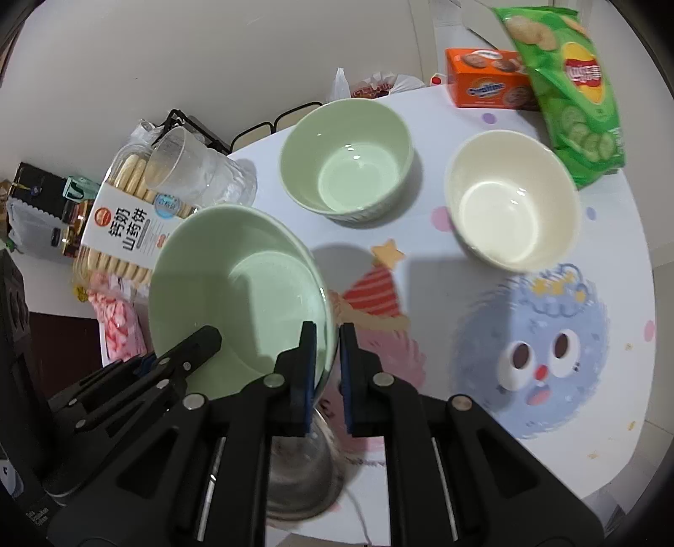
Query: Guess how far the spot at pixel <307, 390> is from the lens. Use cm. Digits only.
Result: 7.8
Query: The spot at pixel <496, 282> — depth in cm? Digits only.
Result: 19.2
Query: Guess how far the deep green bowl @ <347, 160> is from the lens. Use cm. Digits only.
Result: 26.5
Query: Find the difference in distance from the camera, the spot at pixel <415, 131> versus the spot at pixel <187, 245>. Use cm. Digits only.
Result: 10.3
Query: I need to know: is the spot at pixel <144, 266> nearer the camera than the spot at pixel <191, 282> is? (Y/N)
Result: N
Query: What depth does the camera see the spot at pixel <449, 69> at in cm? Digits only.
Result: 19.5
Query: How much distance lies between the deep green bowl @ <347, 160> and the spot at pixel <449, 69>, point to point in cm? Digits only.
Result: 16.2
